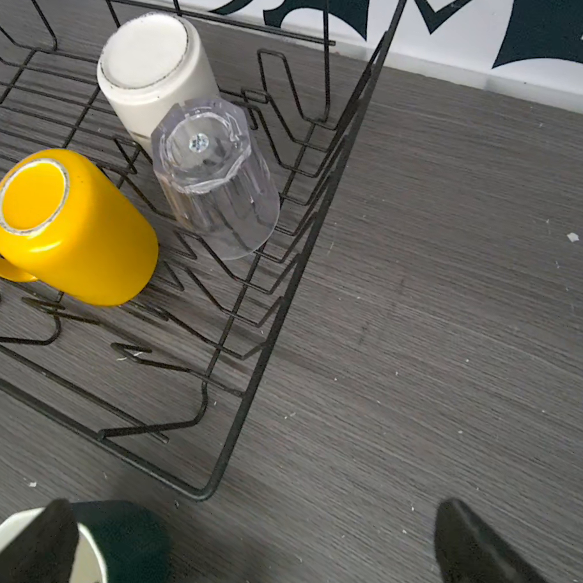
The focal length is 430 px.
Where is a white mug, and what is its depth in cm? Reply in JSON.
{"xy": [155, 71], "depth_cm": 30.2}
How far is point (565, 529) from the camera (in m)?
0.266
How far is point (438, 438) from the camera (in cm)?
29.6
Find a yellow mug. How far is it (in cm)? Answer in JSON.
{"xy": [69, 234], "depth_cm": 25.8}
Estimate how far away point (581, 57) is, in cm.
36.6
